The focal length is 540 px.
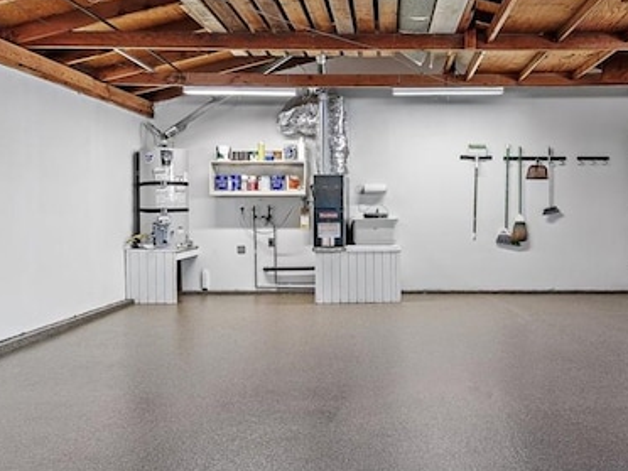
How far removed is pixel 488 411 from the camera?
3187 mm

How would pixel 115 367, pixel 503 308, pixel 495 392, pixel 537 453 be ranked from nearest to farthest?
pixel 537 453 → pixel 495 392 → pixel 115 367 → pixel 503 308

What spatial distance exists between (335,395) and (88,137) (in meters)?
4.25

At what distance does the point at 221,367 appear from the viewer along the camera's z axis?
434 centimetres

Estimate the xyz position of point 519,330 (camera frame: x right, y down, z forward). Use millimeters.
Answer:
(2002, 920, 5097)

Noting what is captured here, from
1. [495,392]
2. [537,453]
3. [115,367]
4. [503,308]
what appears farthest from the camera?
[503,308]

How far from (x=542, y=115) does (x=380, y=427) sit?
529cm

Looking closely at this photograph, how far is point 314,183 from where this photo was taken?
21.9 feet

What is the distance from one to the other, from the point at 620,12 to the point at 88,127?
5.39m

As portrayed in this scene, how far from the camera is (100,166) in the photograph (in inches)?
255

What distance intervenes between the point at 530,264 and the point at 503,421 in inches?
171

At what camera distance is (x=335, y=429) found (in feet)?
10.1

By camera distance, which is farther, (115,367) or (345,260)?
(345,260)

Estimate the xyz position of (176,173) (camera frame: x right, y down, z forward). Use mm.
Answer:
(-1706, -816, 7208)

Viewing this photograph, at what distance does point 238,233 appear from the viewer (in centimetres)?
751

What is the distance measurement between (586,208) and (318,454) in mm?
5522

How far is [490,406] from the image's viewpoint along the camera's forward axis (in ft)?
10.7

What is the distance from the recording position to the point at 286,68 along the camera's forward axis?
23.4 ft

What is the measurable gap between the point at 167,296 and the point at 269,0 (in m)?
4.20

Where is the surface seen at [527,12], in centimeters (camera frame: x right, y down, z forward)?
(166, -174, 391)

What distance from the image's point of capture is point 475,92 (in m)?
6.05

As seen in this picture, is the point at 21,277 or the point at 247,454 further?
the point at 21,277

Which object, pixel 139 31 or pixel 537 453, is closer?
pixel 537 453
